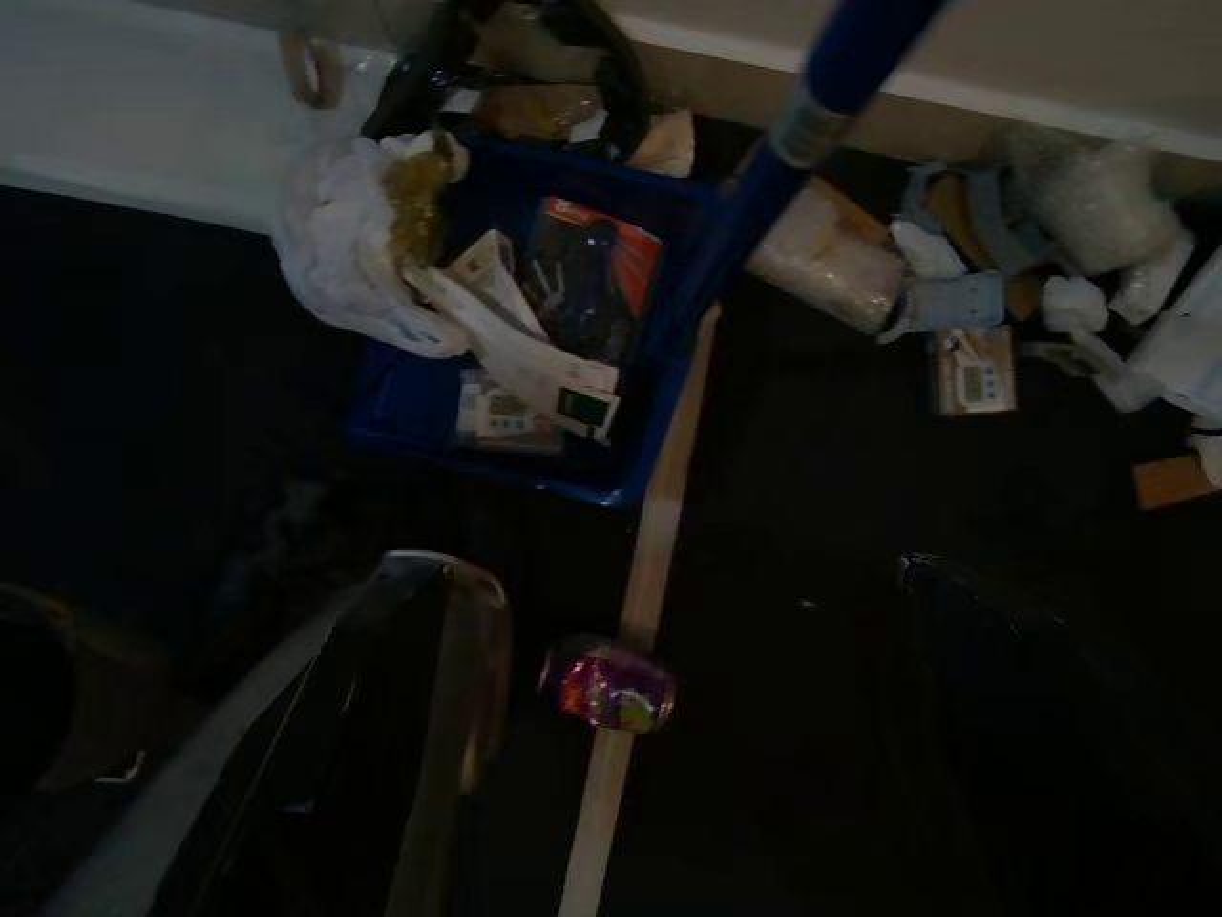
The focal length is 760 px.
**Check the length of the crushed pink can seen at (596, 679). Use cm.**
approx. 10.9 cm

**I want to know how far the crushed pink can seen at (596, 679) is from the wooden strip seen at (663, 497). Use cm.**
approx. 15.8 cm

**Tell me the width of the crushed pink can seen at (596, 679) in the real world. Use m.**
approx. 0.063 m

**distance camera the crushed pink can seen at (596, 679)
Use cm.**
approx. 59.5 cm

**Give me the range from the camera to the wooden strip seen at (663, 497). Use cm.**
approx. 64.7 cm

